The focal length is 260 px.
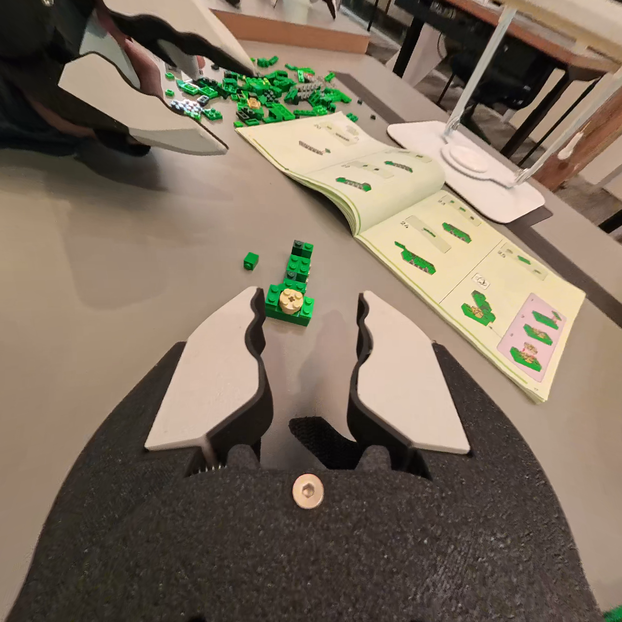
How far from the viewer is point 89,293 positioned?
0.526 feet

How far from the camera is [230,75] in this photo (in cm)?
35.1

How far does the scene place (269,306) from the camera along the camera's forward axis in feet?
0.564

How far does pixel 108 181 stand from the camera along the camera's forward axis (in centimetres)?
21.1

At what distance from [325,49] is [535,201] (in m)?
0.498

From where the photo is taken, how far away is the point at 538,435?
7.21 inches

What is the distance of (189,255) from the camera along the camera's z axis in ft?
0.632

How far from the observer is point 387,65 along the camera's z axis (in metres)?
2.287

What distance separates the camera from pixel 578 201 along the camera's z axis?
2249 millimetres

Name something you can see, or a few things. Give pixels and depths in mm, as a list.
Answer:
- small green lego build (295,289): 180 mm
- open booklet (420,235): 269 mm
- loose green cube brick (250,260): 193 mm

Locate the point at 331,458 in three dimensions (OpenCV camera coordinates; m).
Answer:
(0.011, 0.082, 0.145)

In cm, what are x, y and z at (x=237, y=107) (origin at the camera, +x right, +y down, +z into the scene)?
(-8.9, -24.8, 31.7)

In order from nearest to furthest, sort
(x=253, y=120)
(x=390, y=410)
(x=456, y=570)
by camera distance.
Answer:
(x=456, y=570), (x=390, y=410), (x=253, y=120)

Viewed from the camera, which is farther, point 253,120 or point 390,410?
point 253,120

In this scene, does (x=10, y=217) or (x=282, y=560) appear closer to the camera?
(x=282, y=560)

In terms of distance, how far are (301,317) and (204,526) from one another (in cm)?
13.6

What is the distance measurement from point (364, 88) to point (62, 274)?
546mm

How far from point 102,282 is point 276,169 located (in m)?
0.196
